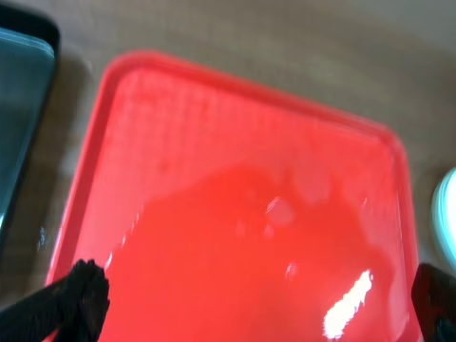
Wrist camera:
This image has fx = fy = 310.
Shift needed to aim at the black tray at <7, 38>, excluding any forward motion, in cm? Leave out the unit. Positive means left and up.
(23.3, 5.9)

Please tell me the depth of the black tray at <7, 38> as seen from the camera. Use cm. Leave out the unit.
28.1

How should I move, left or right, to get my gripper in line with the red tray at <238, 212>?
left

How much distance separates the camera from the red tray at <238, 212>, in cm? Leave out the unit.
33.1

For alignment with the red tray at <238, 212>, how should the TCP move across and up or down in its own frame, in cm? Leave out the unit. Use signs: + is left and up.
(2.3, -11.3)

